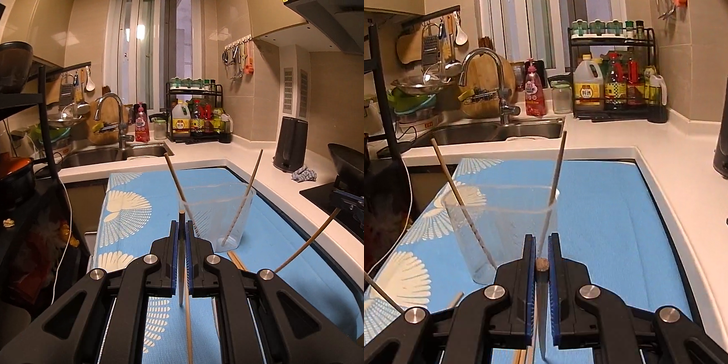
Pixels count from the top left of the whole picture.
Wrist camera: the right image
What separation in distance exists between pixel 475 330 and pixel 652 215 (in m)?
0.516

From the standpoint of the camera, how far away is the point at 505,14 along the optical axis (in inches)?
47.36

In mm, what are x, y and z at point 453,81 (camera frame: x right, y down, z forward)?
(-449, -491, 1130)

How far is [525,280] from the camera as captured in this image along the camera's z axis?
8.8 cm

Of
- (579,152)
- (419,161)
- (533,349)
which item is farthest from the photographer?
(419,161)

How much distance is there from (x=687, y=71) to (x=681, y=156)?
1.142ft

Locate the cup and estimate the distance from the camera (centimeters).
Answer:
(499, 228), 32.1 centimeters

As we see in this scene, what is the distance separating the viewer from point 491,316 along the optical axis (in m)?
0.071

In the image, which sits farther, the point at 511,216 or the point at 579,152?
the point at 579,152

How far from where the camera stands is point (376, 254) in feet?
2.492

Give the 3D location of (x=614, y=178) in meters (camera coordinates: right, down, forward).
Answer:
(0.181, -0.010, 0.664)

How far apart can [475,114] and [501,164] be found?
2.093 ft

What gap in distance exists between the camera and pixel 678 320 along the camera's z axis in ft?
0.204

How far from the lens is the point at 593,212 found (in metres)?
0.537

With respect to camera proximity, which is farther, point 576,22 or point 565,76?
point 565,76

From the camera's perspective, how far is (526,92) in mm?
1195

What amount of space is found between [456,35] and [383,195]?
89.5 centimetres

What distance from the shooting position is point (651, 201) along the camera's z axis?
1.840 feet
